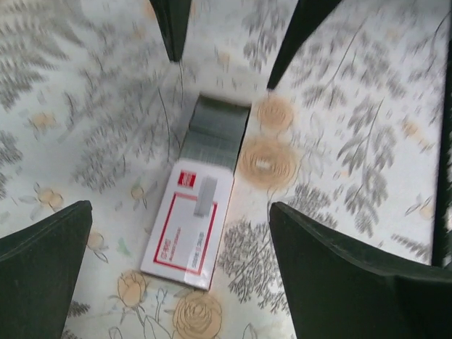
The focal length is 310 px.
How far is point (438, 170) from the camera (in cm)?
20.8
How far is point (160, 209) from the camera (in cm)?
18.3
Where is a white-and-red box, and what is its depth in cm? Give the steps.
Pixel: (178, 259)
Edge pixels: (174, 279), (202, 163)
Size in the image = √((202 - 174)² + (279 - 163)²) = 119 px
True size ≈ 7.1 cm
Distance from the camera = focal length × true size / size in the image = 310 × 7.1 / 119 = 18.5 cm
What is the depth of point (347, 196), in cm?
20.0
